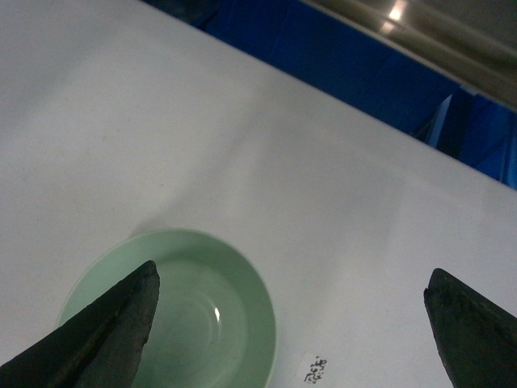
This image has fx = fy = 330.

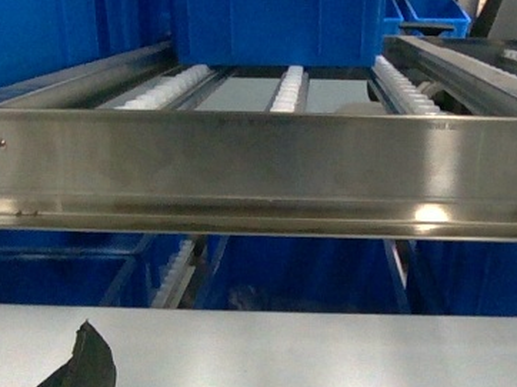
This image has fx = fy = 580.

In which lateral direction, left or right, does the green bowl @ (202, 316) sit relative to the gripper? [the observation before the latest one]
left

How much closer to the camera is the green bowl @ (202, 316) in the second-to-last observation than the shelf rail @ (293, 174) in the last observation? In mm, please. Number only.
217

